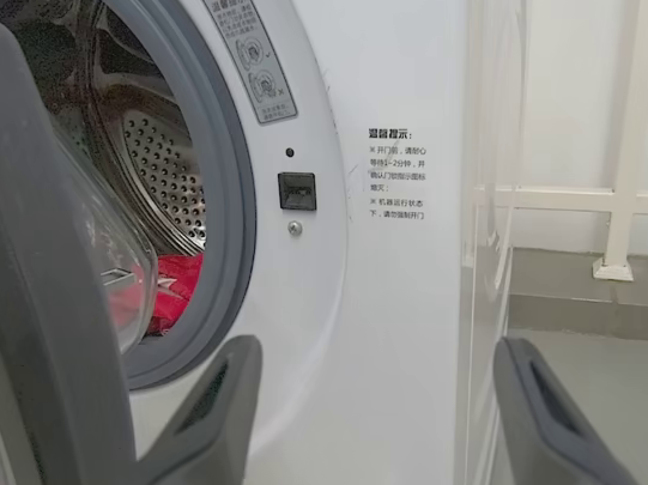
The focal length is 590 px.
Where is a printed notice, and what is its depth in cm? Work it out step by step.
Position in the image: (399, 155)
Opposite edges: (399, 128), (399, 220)
Size in the image = 220 - 128 = 92 px
True size ≈ 4.6 cm
Distance = focal length · true size / size in the image = 590 · 4.6 / 92 = 29.5 cm
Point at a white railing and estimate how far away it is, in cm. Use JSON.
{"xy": [623, 200], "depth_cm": 112.8}
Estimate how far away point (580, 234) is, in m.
1.25
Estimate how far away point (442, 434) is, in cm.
35.3
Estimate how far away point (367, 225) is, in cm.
31.3
